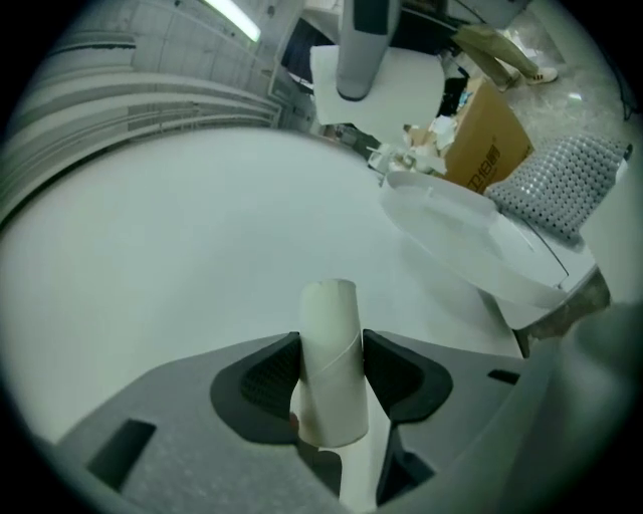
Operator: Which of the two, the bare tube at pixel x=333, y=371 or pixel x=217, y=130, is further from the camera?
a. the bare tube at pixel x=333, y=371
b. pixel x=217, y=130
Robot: b
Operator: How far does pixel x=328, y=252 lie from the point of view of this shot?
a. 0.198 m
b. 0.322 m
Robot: b
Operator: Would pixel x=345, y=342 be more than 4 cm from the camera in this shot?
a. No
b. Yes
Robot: b
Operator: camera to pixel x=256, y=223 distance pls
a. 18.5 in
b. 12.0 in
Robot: b
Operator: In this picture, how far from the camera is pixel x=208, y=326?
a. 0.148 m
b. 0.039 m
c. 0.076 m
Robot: a
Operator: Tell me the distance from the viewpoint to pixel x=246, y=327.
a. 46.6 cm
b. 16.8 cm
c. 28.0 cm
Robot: b
